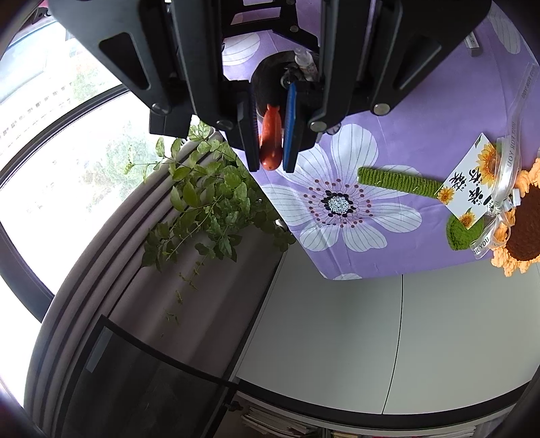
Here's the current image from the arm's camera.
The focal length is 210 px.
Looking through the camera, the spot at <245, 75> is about 21.2 centimetres away.
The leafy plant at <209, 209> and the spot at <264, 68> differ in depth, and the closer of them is the spot at <264, 68>.
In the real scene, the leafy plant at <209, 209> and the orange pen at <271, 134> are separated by 47.3 centimetres, point to point.
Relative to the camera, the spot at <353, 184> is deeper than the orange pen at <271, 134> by 15.9 centimetres.
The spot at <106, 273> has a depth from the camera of 44.4 centimetres.
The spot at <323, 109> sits 6.7 centimetres from the camera.
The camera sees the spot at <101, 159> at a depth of 71.9 centimetres.
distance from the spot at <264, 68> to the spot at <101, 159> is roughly 100.9 centimetres
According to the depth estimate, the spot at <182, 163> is 67.4 centimetres from the camera.
